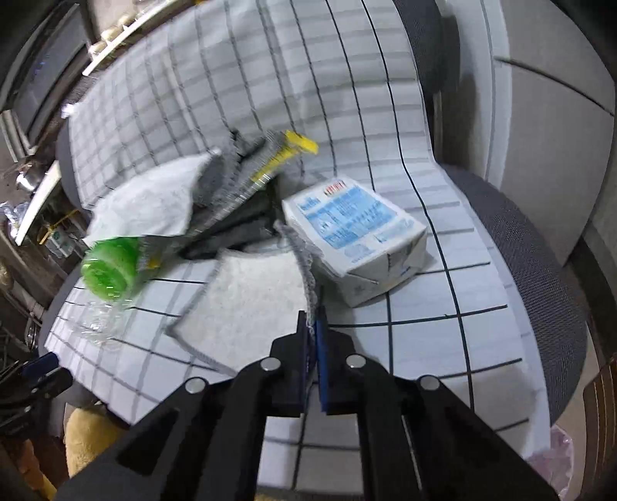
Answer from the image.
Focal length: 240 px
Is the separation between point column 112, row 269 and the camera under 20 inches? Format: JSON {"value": true}
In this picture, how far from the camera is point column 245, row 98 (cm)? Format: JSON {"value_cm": 26.8}
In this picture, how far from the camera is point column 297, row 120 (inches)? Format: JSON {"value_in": 11.3}
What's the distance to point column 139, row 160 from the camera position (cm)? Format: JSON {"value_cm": 30.7}
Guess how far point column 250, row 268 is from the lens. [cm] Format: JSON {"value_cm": 19.0}
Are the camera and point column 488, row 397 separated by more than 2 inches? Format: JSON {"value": true}
